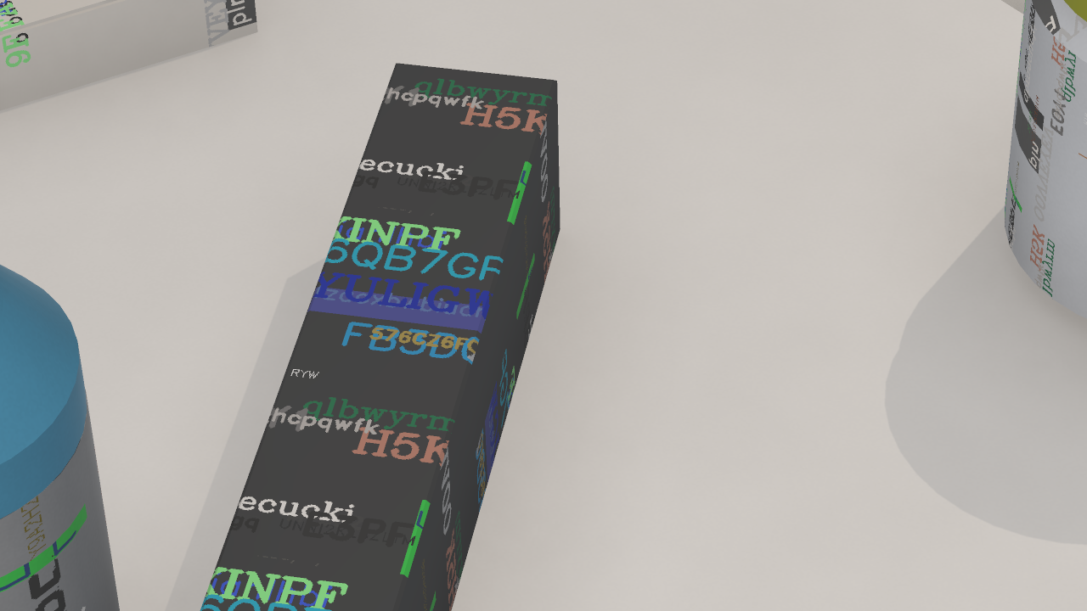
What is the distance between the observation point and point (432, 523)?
0.683 m

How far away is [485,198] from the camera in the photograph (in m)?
0.745

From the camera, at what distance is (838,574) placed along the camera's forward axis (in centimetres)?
72.4

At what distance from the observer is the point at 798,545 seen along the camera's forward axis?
28.77 inches

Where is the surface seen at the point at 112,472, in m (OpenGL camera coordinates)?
(-0.096, -0.037, -0.751)

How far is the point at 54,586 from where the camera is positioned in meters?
0.653

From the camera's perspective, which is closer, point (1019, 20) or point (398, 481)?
point (398, 481)

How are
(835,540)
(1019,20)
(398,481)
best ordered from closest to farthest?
(398,481)
(835,540)
(1019,20)

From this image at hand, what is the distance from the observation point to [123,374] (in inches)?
30.46

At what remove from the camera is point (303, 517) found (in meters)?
0.675

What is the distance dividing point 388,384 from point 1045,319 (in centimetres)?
16.9

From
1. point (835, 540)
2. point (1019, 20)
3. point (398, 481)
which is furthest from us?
point (1019, 20)

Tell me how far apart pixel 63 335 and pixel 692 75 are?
25.1 cm

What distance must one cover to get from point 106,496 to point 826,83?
0.218 meters

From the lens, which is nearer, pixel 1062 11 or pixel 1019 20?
pixel 1062 11

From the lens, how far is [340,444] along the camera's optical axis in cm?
69.0

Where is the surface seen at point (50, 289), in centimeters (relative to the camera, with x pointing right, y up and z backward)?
(-11.6, 0.4, -79.5)

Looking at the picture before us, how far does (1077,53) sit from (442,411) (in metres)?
0.159

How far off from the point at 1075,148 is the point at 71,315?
234 millimetres

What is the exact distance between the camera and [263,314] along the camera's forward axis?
78.8cm

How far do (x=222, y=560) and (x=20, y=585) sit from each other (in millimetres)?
42

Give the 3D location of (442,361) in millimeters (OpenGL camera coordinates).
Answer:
(-21, -12, -707)
